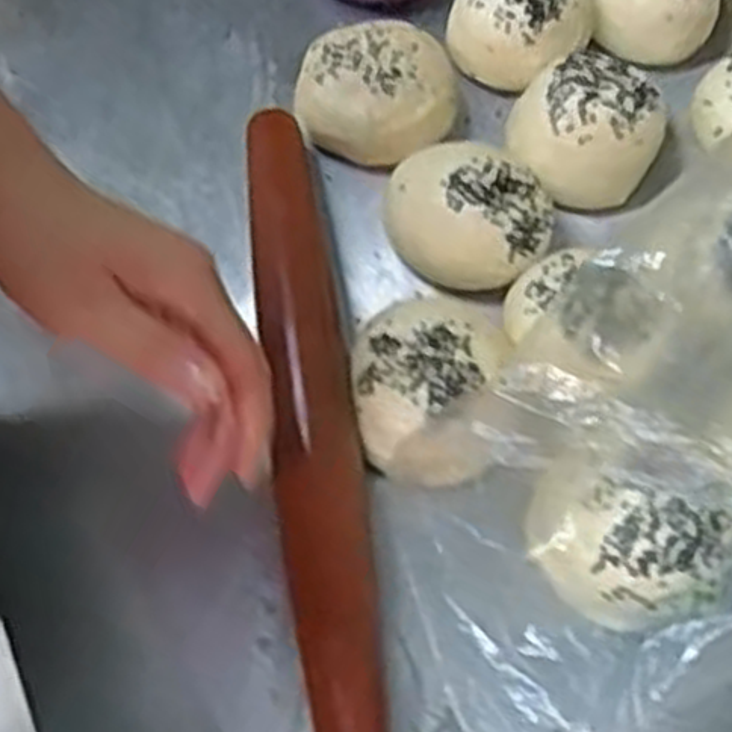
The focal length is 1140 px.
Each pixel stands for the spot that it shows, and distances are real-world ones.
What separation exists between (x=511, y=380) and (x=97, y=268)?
0.654 ft

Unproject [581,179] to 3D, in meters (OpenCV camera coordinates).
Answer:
(0.120, -0.104, 0.626)

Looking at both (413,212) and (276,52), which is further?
(276,52)

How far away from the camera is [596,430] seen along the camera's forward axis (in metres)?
0.489

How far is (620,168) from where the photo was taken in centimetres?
62.6

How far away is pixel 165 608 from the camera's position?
0.548 meters

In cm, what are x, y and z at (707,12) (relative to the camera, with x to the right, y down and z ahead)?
(21.5, -22.2, 69.8)

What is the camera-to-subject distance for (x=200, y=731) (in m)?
0.524

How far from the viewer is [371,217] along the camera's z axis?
644 mm

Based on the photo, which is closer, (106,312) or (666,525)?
(106,312)

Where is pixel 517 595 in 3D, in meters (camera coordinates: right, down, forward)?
(0.071, 0.106, 0.541)

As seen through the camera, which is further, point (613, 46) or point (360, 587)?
point (613, 46)

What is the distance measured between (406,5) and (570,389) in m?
0.331

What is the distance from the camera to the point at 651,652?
53.0 cm

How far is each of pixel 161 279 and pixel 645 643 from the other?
28.3 cm

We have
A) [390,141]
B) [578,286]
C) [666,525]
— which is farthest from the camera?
[390,141]

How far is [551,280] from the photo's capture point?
0.581 m

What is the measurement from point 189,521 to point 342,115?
240mm

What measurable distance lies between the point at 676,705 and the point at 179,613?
234mm

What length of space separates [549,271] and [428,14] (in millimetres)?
228

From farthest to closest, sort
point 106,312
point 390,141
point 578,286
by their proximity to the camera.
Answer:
point 390,141 > point 578,286 > point 106,312

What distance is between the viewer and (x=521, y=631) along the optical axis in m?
0.531

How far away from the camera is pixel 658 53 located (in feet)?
2.269
